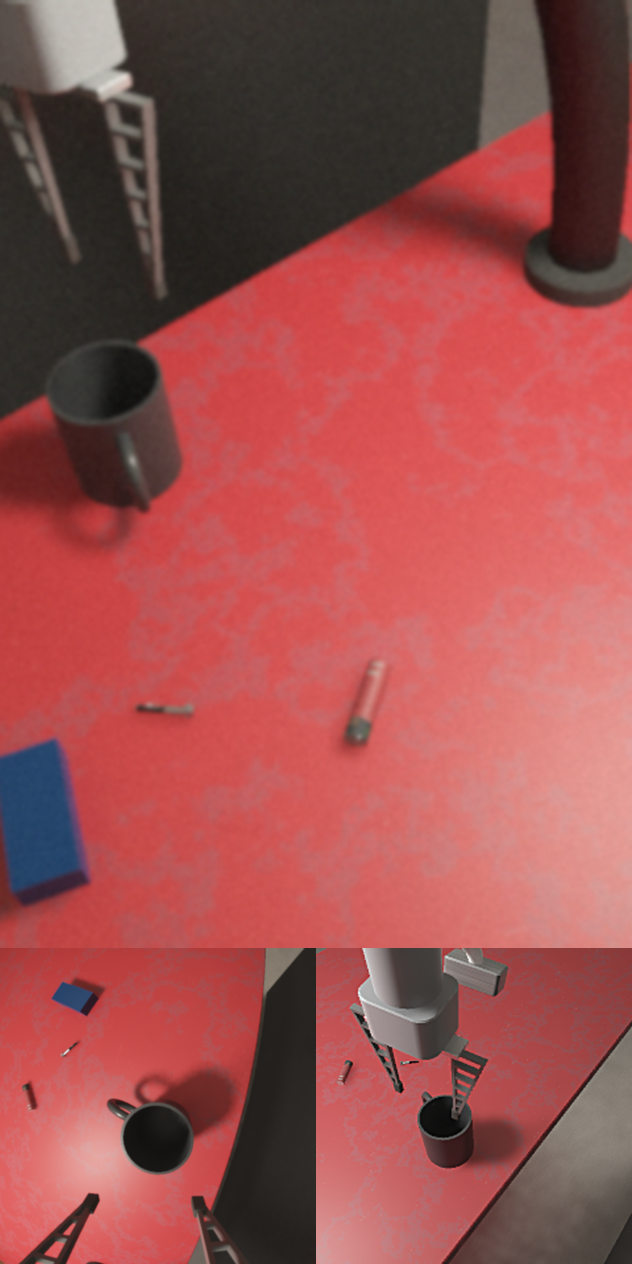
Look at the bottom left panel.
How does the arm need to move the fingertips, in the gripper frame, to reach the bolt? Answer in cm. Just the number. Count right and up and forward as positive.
-13.5, 14.0, 16.6
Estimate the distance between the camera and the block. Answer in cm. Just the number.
22.2
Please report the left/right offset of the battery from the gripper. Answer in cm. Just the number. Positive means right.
-22.3
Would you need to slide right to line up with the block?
Nope.
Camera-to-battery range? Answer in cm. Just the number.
27.3
